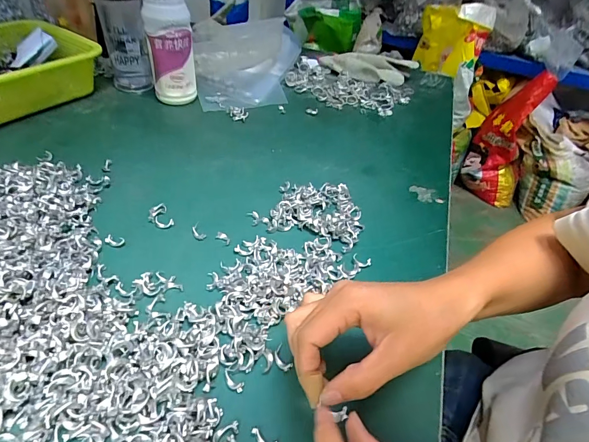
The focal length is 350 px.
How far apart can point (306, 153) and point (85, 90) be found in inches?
14.57

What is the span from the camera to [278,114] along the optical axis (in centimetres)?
62.0

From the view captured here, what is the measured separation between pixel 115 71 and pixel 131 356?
0.531 metres

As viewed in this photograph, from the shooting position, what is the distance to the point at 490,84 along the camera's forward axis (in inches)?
65.94

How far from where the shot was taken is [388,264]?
37.7cm

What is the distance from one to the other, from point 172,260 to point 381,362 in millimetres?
230

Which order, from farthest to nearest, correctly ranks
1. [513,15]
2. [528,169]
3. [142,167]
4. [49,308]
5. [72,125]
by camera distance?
[528,169]
[513,15]
[72,125]
[142,167]
[49,308]

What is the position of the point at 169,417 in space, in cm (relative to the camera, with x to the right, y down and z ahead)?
(-8.7, 13.7, 24.8)

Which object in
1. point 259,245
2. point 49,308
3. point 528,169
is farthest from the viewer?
point 528,169

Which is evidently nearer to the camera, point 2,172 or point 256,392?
point 256,392

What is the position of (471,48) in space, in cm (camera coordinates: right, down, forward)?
(70.7, -68.9, 141.5)

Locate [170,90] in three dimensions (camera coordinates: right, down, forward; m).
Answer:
(-0.200, -0.211, 0.573)

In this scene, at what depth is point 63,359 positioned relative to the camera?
26.1cm

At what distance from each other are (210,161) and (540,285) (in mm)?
403

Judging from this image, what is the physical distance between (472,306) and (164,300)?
0.825 ft

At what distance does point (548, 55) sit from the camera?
5.034 ft

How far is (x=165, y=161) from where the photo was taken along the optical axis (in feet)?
1.571

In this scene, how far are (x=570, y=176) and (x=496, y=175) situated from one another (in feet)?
0.932

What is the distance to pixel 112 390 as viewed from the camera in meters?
0.255

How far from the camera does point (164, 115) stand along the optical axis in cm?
56.2

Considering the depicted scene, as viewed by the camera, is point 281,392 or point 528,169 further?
point 528,169

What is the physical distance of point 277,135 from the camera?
560mm

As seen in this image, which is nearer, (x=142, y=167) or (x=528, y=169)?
(x=142, y=167)
